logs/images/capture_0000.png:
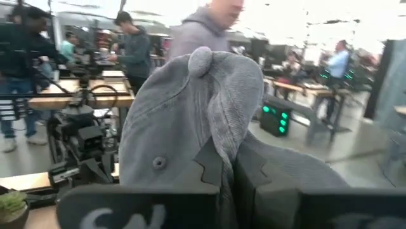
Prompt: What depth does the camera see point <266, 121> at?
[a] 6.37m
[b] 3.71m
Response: [b]

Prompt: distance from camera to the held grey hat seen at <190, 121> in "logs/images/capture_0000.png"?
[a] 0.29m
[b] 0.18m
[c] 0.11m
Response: [c]

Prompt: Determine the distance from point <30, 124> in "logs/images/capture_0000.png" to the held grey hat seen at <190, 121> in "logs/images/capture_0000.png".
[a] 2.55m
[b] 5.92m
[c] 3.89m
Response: [a]

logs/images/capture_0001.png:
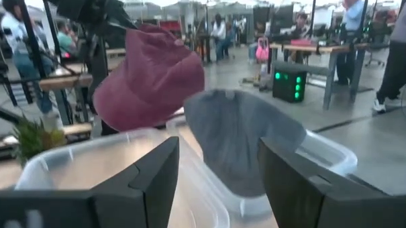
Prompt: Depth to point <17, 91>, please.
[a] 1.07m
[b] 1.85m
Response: [b]

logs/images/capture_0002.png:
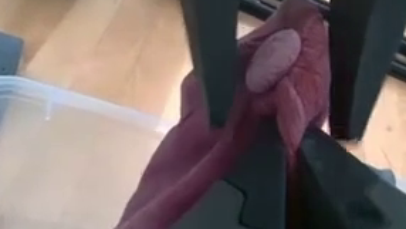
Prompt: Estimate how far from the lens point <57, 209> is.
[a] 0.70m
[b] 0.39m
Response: [b]

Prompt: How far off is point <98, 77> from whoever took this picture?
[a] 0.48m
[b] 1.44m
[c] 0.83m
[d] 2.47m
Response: [a]

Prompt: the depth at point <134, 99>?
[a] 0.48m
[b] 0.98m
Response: [a]

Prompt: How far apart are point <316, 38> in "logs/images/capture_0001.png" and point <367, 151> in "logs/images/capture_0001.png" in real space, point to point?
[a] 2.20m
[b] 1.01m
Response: [a]

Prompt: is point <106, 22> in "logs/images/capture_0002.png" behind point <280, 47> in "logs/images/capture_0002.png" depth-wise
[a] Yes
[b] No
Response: [a]

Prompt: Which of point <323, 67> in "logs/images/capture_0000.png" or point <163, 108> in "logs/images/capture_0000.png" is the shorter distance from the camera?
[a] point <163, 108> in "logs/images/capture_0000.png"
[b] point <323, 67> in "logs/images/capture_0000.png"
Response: [a]

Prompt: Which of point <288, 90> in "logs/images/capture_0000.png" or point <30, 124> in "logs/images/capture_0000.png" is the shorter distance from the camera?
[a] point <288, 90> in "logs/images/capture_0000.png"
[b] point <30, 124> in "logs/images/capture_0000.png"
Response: [b]

